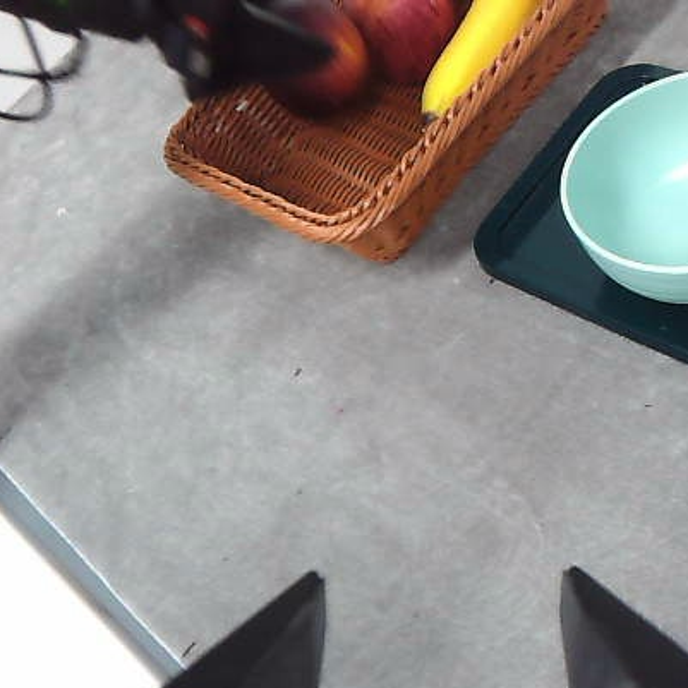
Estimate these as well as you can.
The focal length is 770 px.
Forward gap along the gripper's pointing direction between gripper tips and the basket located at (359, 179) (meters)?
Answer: 0.413
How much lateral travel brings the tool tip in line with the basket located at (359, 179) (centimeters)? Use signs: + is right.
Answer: -5.1
